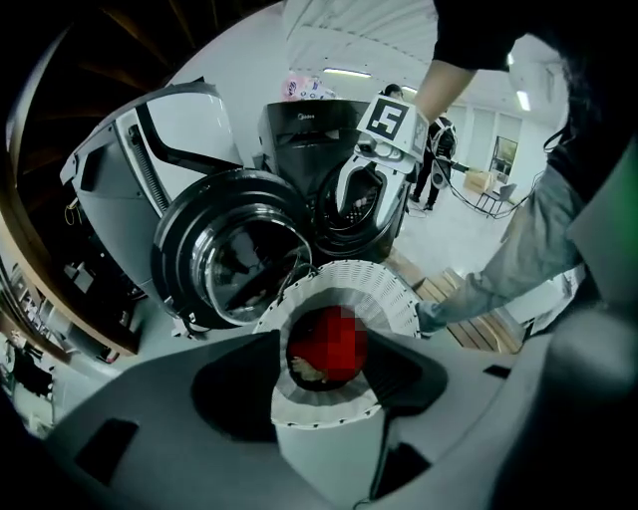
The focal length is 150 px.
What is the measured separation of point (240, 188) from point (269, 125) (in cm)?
22.1

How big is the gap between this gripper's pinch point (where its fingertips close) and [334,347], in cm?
46.7

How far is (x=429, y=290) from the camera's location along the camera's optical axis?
2.869 feet

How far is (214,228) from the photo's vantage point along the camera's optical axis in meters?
0.263

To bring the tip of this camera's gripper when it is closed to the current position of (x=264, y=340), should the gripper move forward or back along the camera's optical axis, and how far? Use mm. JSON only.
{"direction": "back", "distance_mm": 34}

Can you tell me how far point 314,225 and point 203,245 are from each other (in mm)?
350

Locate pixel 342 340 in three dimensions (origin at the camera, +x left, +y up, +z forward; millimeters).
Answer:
(-86, -303, 505)

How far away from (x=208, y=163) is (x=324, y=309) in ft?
2.304

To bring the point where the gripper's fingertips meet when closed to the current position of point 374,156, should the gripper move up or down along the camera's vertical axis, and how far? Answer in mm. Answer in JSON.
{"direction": "up", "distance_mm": 215}

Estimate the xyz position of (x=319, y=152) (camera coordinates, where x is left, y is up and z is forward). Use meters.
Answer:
(-0.002, 0.321, 0.407)

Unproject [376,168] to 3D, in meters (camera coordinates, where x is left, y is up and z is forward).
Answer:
(-0.091, 0.141, 0.211)

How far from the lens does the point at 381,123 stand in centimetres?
16.6

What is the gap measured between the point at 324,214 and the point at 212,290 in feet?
1.455

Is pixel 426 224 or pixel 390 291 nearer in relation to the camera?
pixel 390 291

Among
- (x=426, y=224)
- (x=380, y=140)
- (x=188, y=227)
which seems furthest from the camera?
(x=426, y=224)

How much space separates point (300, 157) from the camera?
1.312 feet

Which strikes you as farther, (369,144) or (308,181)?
(308,181)

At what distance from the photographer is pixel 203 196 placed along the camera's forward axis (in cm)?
23.7

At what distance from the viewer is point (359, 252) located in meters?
0.776

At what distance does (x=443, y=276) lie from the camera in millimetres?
982

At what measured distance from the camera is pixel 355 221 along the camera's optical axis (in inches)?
29.80

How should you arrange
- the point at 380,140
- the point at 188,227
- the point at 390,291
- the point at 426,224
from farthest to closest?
the point at 426,224 > the point at 390,291 > the point at 188,227 > the point at 380,140

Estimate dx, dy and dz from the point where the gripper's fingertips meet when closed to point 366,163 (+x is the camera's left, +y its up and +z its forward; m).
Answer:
(-0.071, 0.209, 0.111)

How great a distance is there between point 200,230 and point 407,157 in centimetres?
38.3

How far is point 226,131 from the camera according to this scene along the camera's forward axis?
0.405 m

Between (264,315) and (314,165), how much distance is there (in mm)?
449
